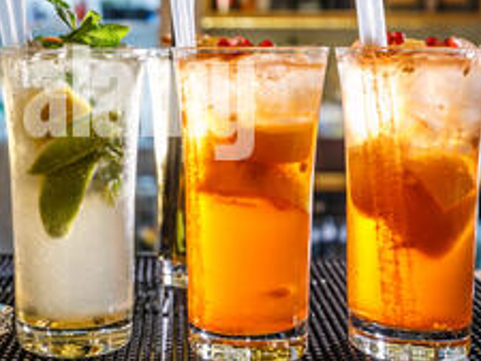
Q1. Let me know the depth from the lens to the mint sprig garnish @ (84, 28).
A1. Depth: 65.7 cm.

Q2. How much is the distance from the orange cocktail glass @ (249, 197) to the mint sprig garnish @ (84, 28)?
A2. About 11.6 cm, straight-line.

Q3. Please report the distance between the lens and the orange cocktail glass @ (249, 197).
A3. It's about 63.3 cm away.

